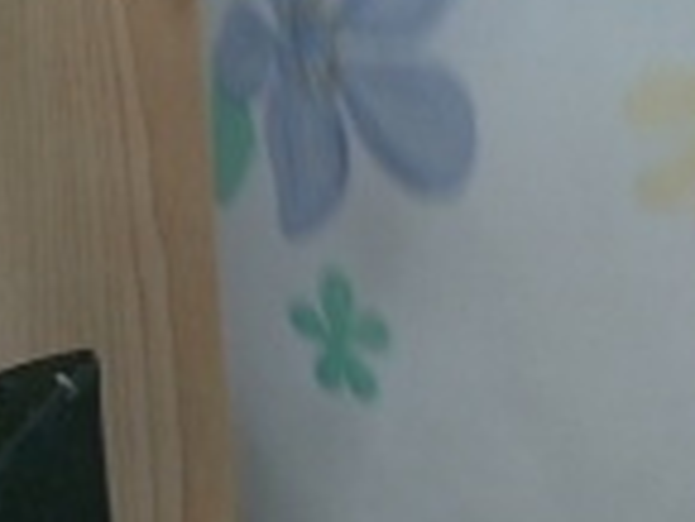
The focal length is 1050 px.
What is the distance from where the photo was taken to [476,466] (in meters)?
0.09

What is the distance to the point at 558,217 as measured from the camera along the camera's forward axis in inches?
3.30

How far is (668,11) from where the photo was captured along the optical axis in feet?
0.26

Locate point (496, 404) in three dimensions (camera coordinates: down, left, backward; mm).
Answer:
(12, -13, -88)

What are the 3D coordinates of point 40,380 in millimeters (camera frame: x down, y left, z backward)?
(10, 26, -90)

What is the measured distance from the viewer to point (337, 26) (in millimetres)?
86

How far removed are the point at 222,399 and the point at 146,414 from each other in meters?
0.01

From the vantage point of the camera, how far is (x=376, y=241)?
88 mm

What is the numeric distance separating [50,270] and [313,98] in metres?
0.13

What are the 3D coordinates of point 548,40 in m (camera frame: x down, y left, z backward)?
(-0.017, -0.016, -0.081)

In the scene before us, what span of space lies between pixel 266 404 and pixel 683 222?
1.65 inches

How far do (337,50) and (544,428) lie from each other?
0.118 feet

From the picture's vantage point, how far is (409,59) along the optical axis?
0.08 m

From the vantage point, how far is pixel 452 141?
84 mm

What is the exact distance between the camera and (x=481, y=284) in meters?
0.09

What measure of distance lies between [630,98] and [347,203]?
25mm

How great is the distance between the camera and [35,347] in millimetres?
201
